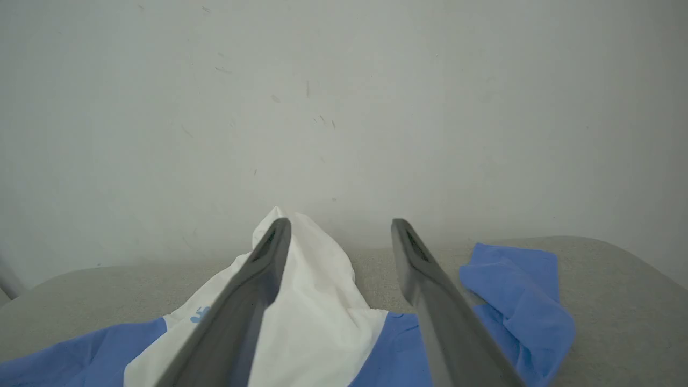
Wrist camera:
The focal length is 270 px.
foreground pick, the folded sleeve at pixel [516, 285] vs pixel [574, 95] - the folded sleeve at pixel [516, 285]
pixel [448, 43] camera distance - 40.9 cm
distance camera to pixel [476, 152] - 47.6 cm
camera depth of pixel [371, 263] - 40.2 cm
